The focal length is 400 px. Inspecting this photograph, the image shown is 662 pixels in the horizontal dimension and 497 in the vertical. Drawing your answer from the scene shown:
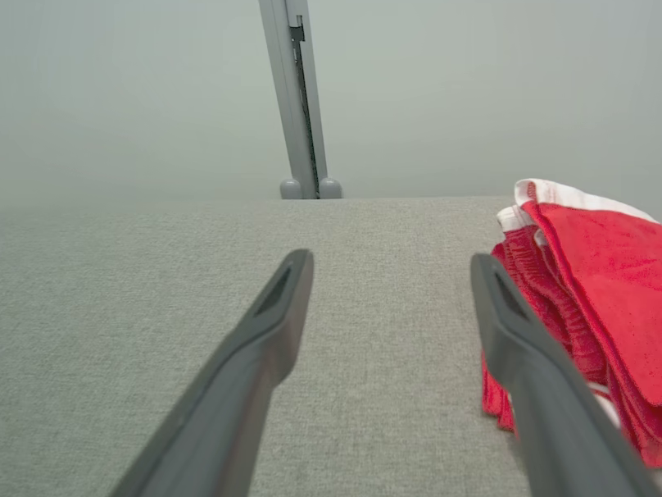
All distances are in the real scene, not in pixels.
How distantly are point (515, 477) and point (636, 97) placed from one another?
62.4 centimetres

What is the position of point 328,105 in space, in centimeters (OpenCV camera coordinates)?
(-0.2, -23.0, 64.5)

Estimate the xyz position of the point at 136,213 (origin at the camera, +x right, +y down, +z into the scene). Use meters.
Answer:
(-0.198, -0.037, 0.447)

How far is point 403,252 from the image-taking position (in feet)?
1.093

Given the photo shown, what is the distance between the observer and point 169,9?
59.8 centimetres

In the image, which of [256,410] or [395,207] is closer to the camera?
[256,410]

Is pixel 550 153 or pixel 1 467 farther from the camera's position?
pixel 550 153

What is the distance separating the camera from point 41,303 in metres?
0.329

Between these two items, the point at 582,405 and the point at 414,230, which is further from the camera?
the point at 414,230

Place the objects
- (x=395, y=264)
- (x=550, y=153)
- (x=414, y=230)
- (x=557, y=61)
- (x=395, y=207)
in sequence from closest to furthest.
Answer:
1. (x=395, y=264)
2. (x=414, y=230)
3. (x=395, y=207)
4. (x=557, y=61)
5. (x=550, y=153)

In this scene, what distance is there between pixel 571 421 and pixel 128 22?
0.741 metres

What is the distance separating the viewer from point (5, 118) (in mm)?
752

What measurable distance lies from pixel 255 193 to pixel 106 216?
1.094ft

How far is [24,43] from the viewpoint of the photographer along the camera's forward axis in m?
0.664

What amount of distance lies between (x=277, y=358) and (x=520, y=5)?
0.615 meters

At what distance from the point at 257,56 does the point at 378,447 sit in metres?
0.580

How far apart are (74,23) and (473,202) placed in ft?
2.088

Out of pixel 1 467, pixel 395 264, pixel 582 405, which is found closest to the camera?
pixel 582 405

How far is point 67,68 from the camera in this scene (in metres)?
0.678

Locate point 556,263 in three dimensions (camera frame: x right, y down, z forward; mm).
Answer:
(120, 8, 198)

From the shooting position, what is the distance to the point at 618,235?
21.9 cm

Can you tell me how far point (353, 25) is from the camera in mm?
566

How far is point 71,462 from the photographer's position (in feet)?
0.729
